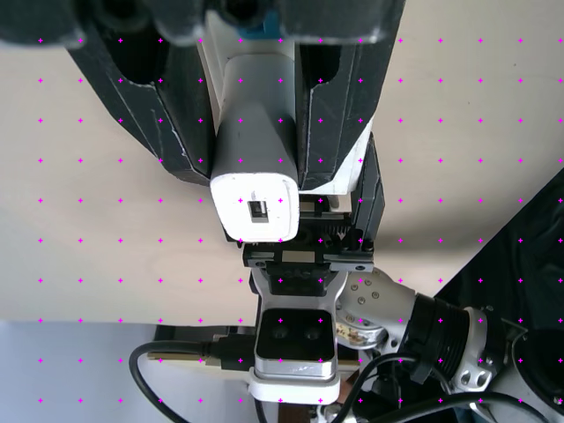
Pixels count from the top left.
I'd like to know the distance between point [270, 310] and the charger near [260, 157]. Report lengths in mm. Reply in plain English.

Taking depth into account, point [270, 310] and the charger near [260, 157] are 130 millimetres apart.

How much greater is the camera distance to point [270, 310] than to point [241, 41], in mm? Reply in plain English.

The depth of point [270, 310] exceeds that of point [241, 41] by 93 millimetres.

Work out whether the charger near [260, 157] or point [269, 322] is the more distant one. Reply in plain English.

Of the two, the charger near [260, 157] and point [269, 322], the farther is point [269, 322].

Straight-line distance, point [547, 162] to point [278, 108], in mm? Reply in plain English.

The actual distance between point [547, 162] and point [278, 108] is close to 205 millimetres.

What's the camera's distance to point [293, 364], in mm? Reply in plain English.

Point [293, 364] sits 171 millimetres from the camera.

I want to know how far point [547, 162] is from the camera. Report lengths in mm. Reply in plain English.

In camera coordinates, point [547, 162] has a depth of 216 millimetres.

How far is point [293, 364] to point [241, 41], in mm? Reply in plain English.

The real-world distance between point [293, 364] and point [241, 41] is approximately 143 millimetres.

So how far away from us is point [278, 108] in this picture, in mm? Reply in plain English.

The z-distance from the camera to point [278, 108] is 92 millimetres.

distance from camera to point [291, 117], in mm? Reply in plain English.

By my estimate, point [291, 117] is 92 millimetres from the camera.

